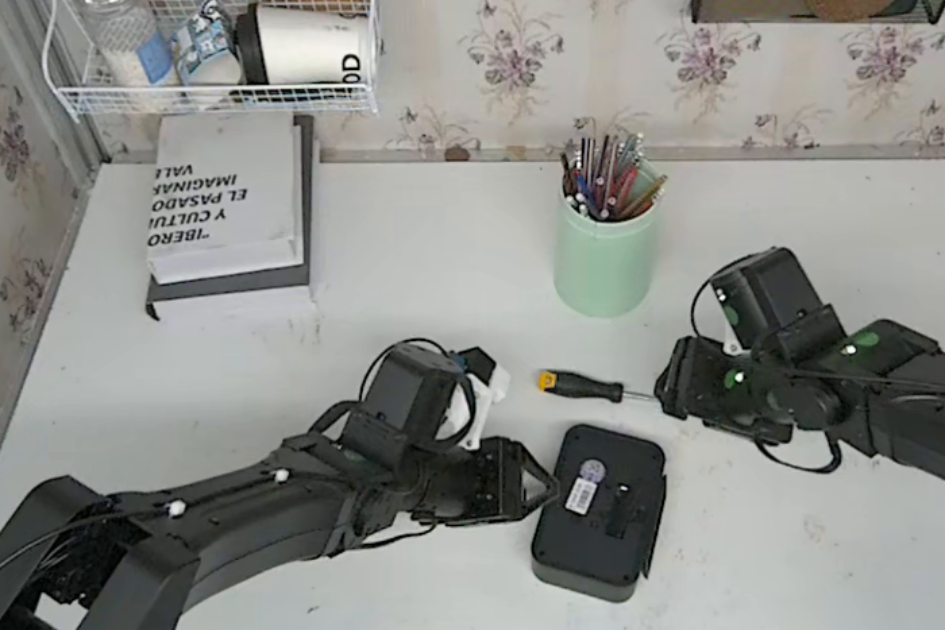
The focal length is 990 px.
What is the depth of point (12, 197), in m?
1.106
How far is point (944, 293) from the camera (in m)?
1.096
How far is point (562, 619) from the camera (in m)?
0.866
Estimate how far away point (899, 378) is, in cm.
60.5
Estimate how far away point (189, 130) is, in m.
1.144
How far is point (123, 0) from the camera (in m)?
0.867
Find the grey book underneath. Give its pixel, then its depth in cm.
(249, 281), 105.9 cm
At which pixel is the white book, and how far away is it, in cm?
(227, 197), 107.4 cm
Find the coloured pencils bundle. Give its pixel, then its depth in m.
(605, 178), 1.016 m
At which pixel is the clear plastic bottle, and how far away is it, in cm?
(114, 10), 87.4 cm
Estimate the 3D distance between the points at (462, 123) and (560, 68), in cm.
14.8
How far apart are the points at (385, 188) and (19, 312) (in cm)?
43.8
